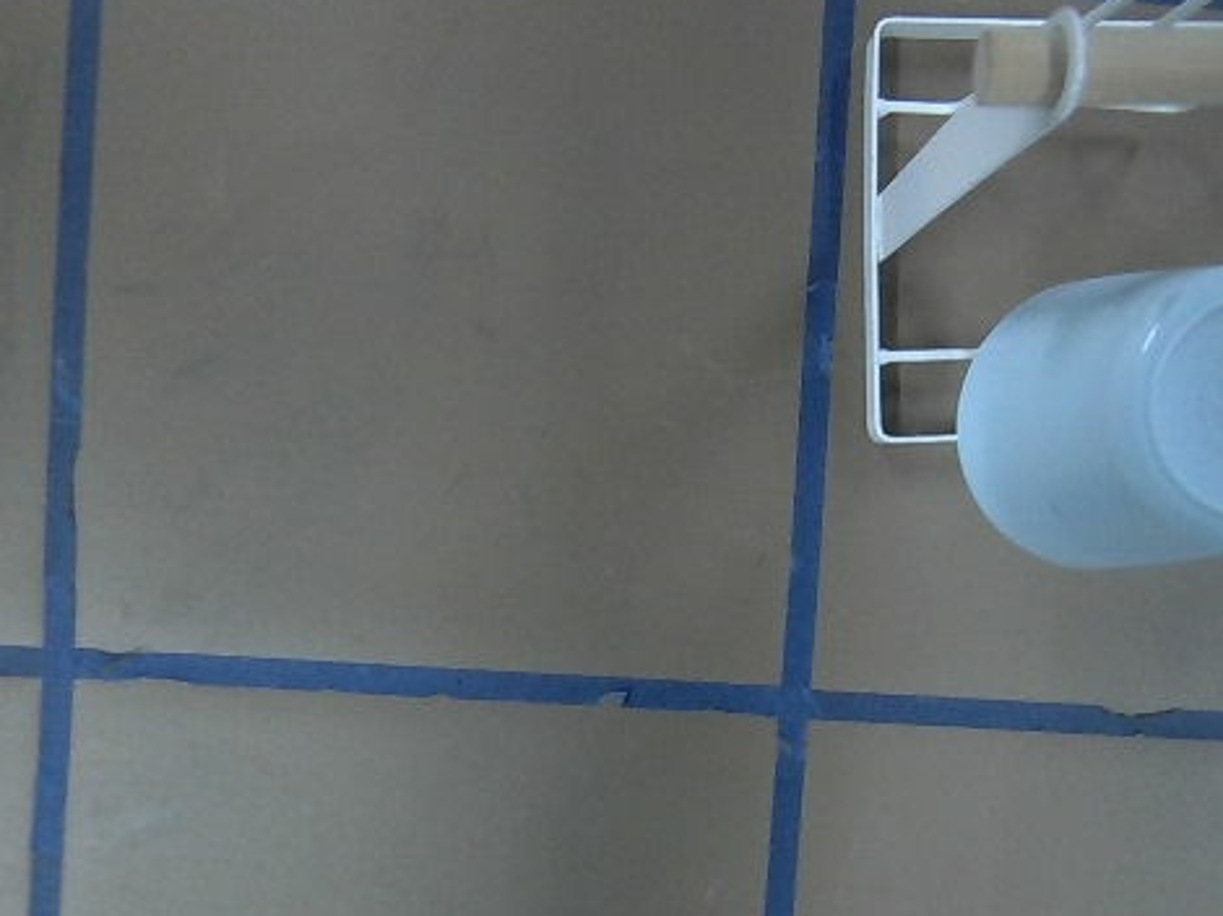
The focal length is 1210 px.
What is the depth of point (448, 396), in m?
0.386
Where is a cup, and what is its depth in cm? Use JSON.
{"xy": [1182, 415], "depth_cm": 23.8}
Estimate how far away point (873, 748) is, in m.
0.401
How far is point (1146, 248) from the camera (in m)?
0.392
